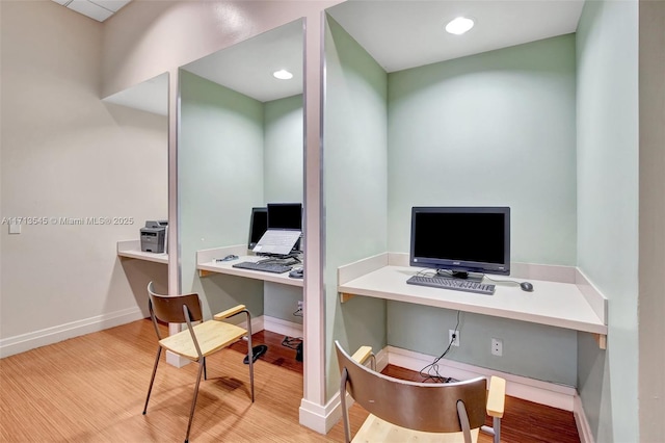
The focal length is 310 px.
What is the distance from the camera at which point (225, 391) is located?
2180 mm

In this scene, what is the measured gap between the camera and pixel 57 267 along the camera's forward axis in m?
3.01

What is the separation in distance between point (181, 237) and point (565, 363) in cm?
281

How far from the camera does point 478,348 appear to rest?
221cm

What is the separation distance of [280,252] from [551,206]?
1959 millimetres

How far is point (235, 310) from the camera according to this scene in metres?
2.04

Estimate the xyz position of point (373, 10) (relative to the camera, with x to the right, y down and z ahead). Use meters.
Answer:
(0.23, -1.18, 1.76)

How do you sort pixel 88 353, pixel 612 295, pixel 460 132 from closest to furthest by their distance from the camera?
pixel 612 295 → pixel 460 132 → pixel 88 353

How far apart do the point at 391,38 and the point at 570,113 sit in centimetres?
122

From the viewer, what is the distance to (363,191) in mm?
2188

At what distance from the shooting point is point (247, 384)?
227 centimetres

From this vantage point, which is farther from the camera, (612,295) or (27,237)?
(27,237)

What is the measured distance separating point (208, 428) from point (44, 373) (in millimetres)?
1625

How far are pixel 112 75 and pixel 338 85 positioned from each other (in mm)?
2658

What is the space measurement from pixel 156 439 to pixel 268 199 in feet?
7.00

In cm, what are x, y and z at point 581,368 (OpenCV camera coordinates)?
(144, 85, 181)

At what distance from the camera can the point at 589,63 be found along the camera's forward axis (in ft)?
5.12

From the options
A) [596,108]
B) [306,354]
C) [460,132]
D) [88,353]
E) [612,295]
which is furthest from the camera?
[88,353]

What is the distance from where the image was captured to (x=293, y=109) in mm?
3066

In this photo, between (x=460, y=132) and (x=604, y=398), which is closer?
(x=604, y=398)

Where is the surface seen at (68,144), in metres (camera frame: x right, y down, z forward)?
(-2.59, -0.76, 3.06)

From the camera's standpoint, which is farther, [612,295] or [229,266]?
[229,266]

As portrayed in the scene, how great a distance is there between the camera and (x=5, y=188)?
2.73 m
